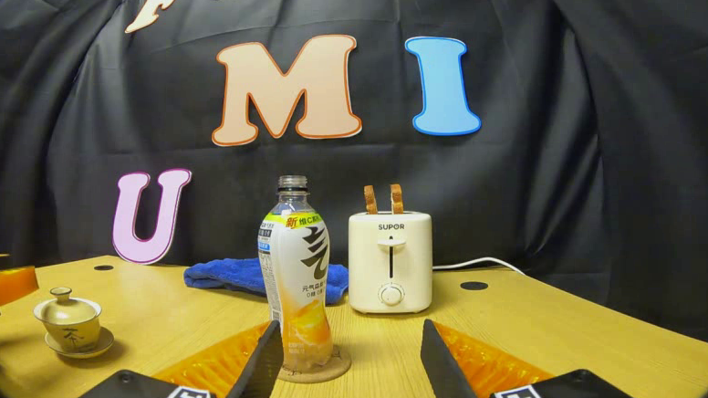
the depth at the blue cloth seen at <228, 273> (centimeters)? It's 45.9 centimeters away.
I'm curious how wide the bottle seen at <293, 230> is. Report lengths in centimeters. Somewhere near 5.3 centimeters.
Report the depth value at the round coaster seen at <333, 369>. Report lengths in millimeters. It's 240 millimeters away.
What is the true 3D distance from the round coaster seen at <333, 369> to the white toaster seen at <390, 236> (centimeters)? 20.7 centimeters
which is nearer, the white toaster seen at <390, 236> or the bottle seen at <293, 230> The bottle is nearer the lens.
